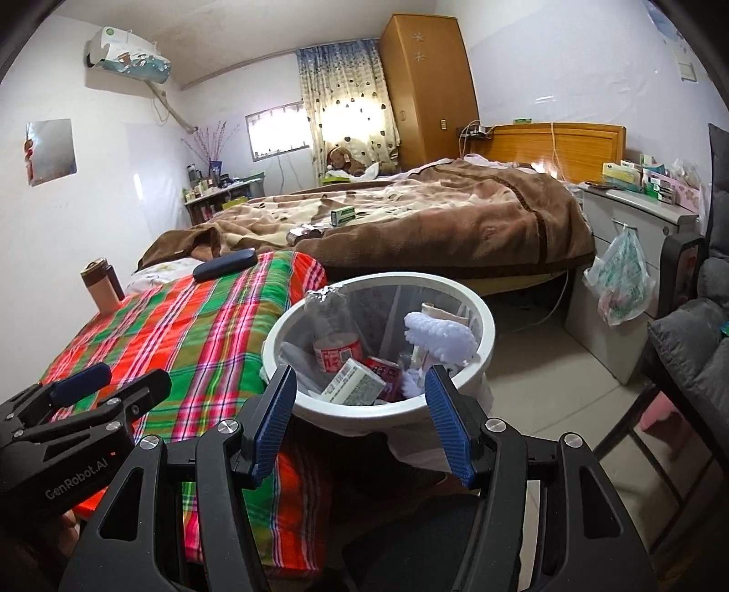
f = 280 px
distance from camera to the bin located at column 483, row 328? 24.7 cm
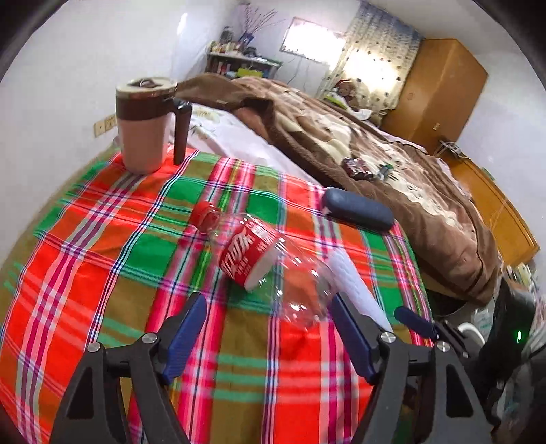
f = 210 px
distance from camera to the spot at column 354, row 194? 32.4 cm
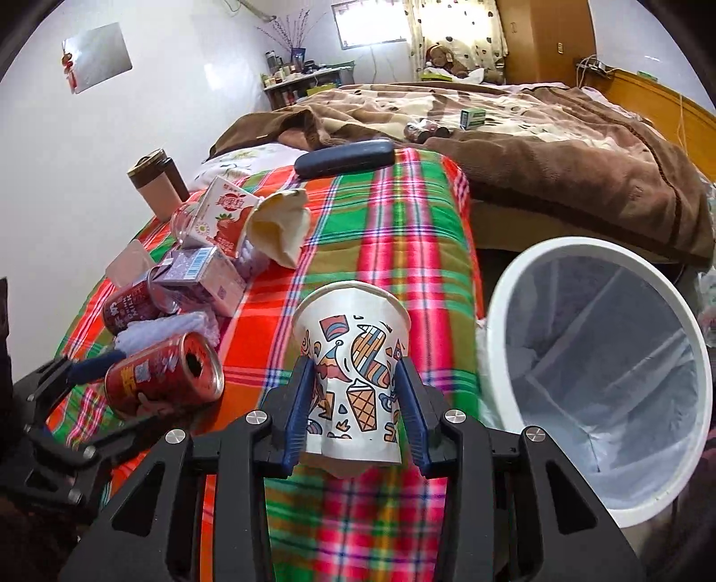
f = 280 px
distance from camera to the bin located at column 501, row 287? 17.2 cm
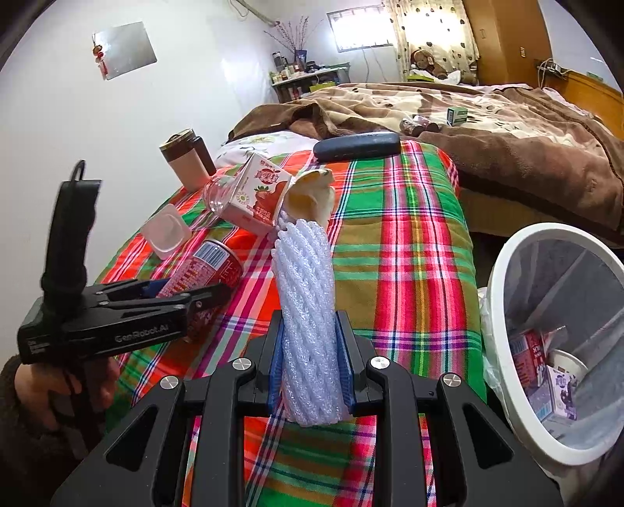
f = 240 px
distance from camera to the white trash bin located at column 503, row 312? 12.3 cm
